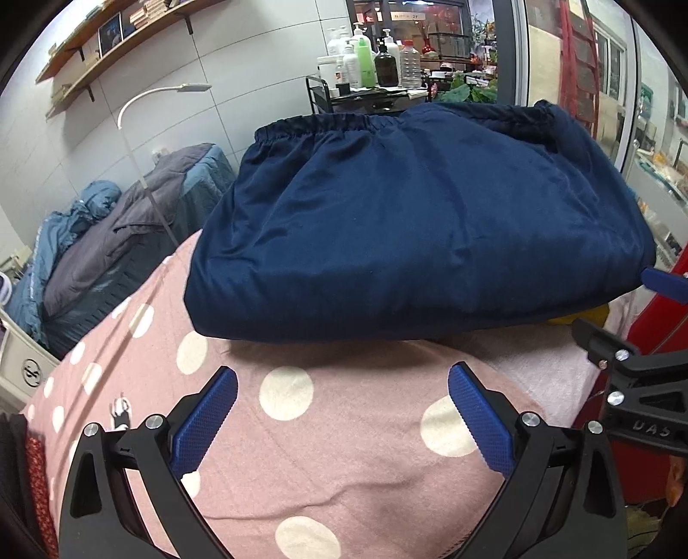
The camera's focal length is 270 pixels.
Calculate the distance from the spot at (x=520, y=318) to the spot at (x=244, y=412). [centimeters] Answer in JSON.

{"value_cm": 31.1}

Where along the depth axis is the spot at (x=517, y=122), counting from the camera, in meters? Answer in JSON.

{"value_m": 0.222}

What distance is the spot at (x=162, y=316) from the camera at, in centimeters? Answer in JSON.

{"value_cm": 40.9}

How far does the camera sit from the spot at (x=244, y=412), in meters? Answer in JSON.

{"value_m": 0.281}

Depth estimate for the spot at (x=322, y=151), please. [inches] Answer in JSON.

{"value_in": 10.5}

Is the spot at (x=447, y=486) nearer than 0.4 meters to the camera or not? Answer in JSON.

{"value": true}

